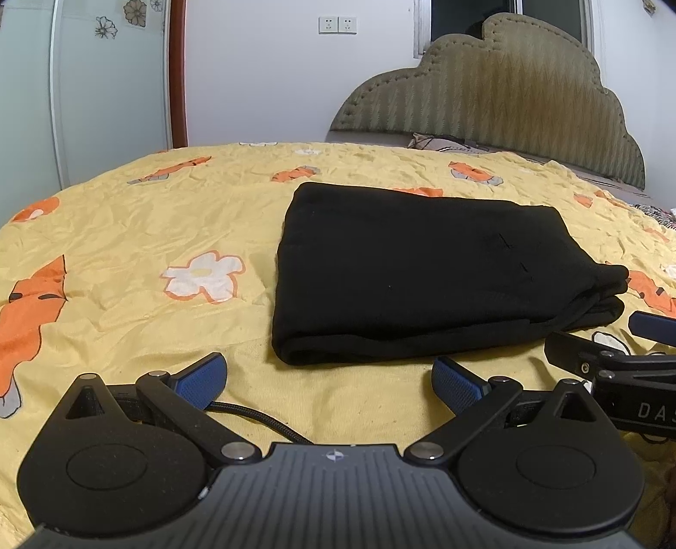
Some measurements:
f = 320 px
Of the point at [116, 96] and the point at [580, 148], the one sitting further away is the point at [580, 148].
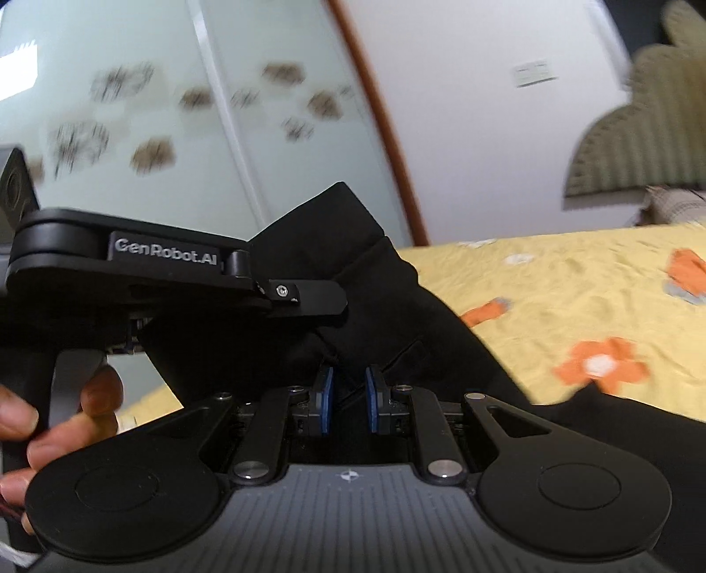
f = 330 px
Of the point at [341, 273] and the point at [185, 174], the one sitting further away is the point at [185, 174].
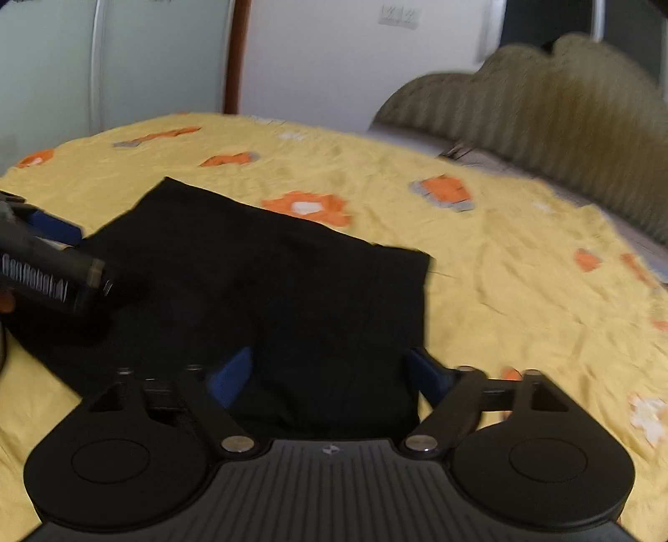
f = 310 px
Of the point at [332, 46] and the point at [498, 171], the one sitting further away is the point at [332, 46].
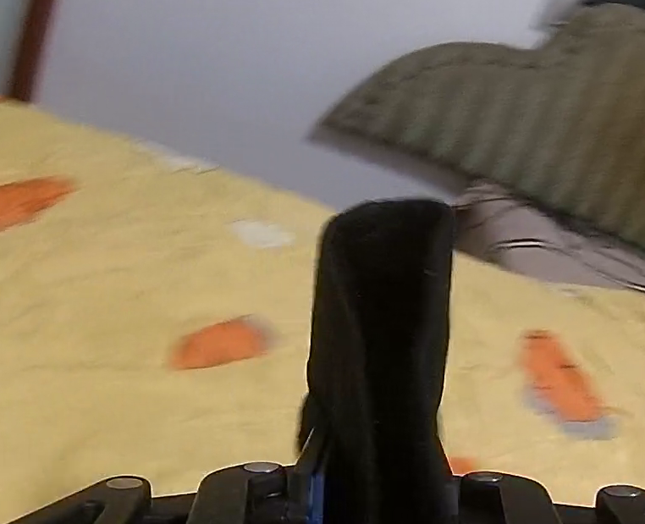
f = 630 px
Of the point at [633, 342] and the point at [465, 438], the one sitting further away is the point at [633, 342].
